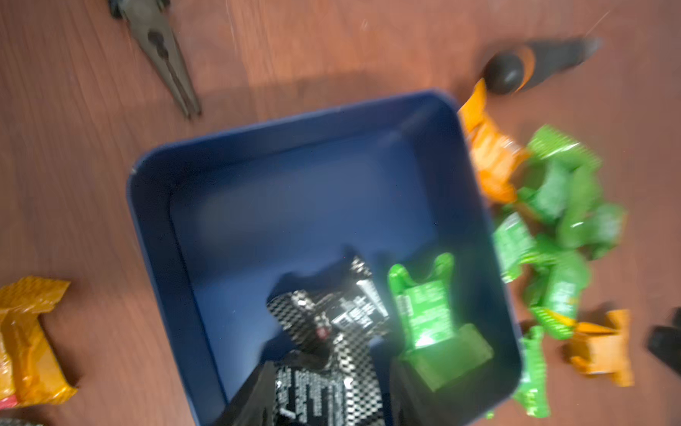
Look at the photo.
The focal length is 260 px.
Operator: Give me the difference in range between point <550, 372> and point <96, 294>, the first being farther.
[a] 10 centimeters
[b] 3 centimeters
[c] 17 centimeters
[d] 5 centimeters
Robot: a
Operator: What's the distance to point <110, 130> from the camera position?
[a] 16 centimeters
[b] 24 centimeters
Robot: a
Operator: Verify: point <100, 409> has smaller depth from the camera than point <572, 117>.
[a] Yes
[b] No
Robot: a
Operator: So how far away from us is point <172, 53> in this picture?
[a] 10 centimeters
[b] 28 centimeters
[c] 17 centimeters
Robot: c
